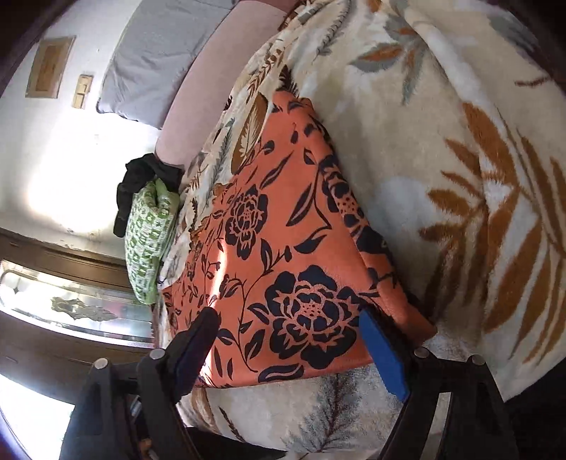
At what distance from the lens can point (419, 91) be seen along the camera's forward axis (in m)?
0.102

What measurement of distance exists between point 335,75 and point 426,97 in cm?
13.2

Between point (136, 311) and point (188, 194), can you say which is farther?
point (136, 311)

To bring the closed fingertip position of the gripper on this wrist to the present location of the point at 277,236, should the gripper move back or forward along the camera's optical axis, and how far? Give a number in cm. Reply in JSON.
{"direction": "forward", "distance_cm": 3.7}

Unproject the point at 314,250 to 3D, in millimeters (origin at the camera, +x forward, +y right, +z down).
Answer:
(130, 16, 1)

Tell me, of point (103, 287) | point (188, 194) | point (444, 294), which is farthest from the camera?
point (103, 287)

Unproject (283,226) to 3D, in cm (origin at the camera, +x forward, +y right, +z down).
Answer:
(16.0, -0.2, -1.7)

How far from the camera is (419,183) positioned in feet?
0.339

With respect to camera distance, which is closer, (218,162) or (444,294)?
(444,294)

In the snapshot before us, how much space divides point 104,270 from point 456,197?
167.2 cm

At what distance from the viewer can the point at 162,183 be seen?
70.6cm

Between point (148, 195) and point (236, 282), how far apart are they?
2.277 feet

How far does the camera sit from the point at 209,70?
1.470ft

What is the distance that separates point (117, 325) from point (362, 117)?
1507mm

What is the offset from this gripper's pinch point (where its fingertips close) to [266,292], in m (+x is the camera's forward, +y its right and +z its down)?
(0.033, -0.017, -0.004)

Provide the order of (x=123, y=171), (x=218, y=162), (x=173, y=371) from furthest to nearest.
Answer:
1. (x=123, y=171)
2. (x=218, y=162)
3. (x=173, y=371)

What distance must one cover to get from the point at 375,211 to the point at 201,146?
2.171 ft

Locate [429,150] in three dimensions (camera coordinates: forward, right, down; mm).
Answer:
(98, 84, -58)

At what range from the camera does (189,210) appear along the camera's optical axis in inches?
22.83

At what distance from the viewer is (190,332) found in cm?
8.5

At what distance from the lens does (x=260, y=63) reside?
41.8cm

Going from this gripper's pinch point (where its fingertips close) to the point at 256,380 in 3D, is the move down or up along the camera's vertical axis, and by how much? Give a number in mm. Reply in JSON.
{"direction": "down", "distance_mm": 68}

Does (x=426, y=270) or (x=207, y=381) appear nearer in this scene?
(x=426, y=270)

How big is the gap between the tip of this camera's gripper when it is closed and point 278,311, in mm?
22

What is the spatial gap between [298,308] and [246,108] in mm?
447

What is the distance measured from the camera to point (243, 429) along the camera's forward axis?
0.675ft

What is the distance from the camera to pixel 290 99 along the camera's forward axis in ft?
0.566
